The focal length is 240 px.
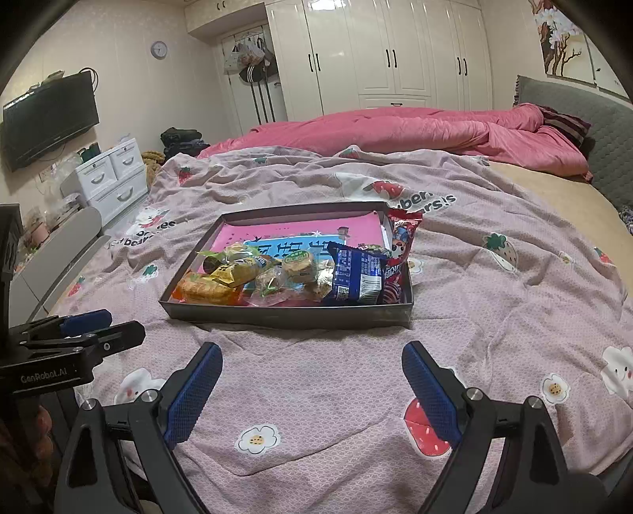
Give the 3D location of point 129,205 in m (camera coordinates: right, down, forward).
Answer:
(-1.184, -0.457, 1.181)

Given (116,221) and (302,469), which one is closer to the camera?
(302,469)

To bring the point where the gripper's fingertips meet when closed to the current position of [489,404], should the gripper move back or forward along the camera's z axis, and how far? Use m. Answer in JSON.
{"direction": "back", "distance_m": 0.072}

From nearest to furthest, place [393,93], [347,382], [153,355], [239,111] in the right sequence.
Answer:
[347,382]
[153,355]
[393,93]
[239,111]

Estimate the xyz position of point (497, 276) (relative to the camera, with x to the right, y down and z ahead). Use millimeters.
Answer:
(237, 1, 247)

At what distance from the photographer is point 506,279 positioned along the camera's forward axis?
24.1cm

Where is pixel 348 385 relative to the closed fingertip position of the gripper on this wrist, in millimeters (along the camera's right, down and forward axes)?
(29, 58, 66)

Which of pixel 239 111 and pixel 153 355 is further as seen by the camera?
pixel 239 111

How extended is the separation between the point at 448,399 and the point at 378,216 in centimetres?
34.7

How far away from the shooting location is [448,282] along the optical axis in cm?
26.4

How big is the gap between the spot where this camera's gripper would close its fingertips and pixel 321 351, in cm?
10.4

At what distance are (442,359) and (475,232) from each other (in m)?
0.22

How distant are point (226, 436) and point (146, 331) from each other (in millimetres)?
188

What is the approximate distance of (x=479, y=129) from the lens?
0.65 m

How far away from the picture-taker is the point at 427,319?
0.23 m

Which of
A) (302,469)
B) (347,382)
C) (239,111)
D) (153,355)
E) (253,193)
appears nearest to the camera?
(302,469)

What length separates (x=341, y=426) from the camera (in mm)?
166

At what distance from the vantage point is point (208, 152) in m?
0.87

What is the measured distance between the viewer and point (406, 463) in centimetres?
12.6

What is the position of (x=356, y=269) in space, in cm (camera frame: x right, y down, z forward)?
(4.2, -0.7, 23.6)

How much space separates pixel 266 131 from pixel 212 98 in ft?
8.02

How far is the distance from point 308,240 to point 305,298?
13.8cm

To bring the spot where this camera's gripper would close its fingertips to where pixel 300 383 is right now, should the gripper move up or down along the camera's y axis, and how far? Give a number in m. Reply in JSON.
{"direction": "down", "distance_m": 0.060}

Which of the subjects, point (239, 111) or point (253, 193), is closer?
point (253, 193)

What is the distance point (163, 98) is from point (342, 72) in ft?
5.96

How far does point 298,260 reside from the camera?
0.25 meters

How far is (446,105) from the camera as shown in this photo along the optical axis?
1.86 metres
